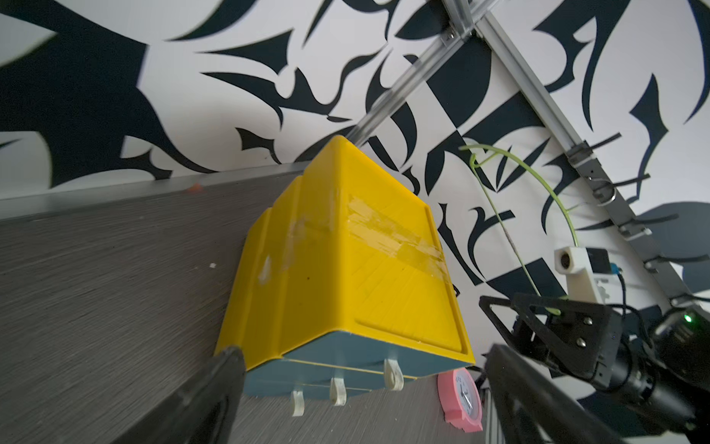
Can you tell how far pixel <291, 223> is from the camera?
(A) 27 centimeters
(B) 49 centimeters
A
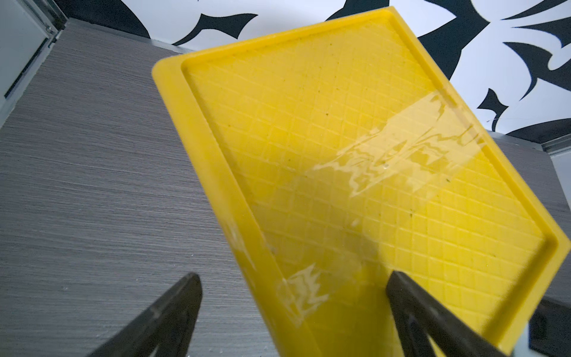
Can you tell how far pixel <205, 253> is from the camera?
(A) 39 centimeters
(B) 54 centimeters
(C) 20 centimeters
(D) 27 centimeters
D
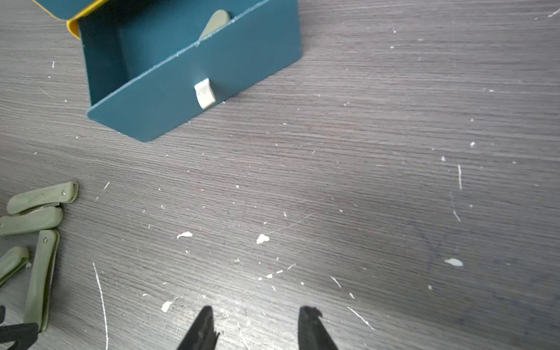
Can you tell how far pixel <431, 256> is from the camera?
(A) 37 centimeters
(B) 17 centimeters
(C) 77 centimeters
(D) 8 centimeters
B
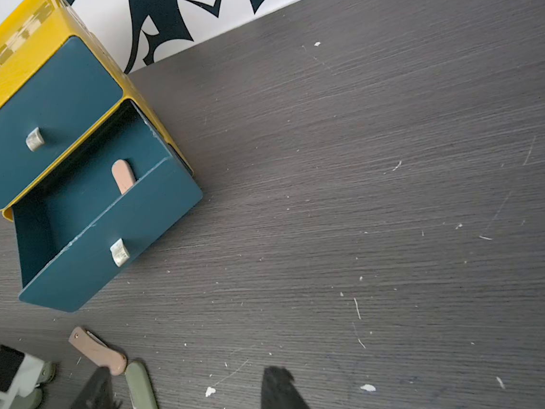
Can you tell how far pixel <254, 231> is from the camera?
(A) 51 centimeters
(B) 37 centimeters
B
